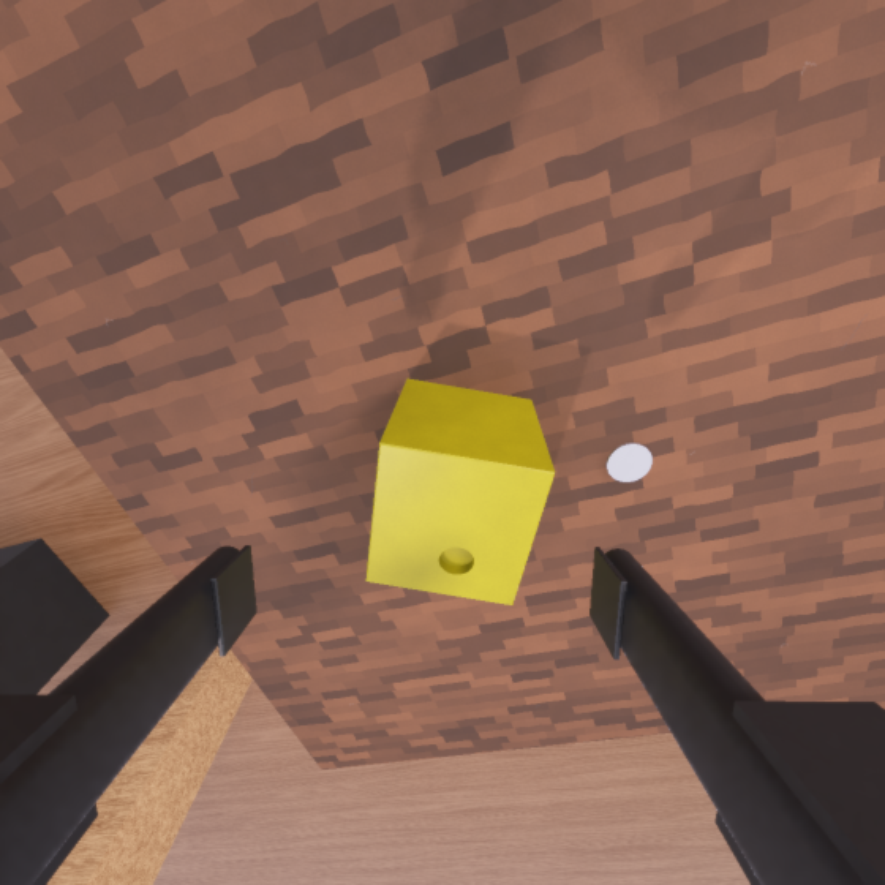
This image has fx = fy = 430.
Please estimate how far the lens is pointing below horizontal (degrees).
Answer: 63 degrees
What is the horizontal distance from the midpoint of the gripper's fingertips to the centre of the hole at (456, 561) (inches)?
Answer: 1.5 in
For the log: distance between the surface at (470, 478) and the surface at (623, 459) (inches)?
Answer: 4.1 in
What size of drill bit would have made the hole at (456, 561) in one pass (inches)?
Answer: 0.5 in
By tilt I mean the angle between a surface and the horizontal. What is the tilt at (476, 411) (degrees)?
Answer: 90 degrees
